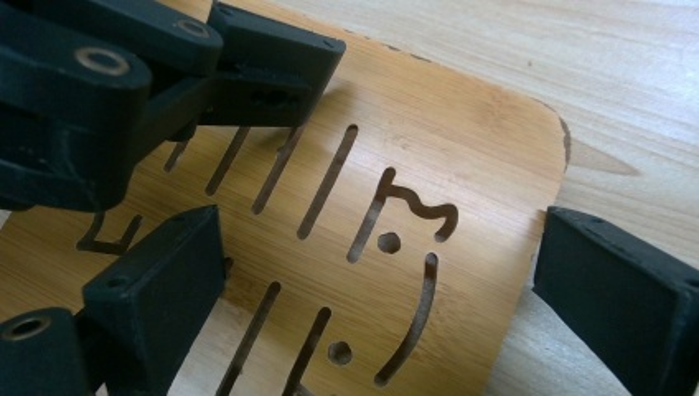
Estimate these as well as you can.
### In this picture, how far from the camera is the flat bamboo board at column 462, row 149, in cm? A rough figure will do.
9 centimeters.

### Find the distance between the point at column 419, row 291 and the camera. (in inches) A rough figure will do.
3 inches.

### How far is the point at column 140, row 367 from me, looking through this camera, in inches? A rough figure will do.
2 inches.

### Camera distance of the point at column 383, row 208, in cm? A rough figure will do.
9 centimeters.

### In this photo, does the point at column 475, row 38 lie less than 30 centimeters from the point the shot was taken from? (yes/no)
Yes.

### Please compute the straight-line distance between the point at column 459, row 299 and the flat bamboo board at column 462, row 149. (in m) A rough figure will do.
0.04 meters.

